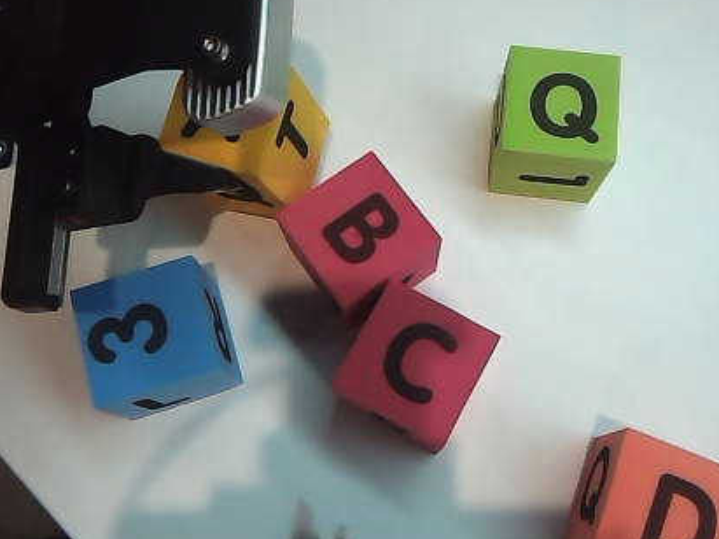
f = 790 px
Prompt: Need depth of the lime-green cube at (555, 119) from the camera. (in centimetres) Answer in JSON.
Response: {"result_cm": 34.1}

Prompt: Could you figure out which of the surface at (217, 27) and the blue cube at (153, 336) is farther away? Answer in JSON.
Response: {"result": "blue cube at (153, 336)"}

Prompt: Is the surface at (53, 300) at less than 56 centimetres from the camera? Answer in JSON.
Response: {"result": true}

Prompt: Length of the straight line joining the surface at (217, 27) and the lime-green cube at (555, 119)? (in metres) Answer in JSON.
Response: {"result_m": 0.179}

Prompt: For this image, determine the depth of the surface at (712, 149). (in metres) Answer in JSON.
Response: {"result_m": 0.387}

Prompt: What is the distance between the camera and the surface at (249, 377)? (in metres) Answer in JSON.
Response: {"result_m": 0.365}

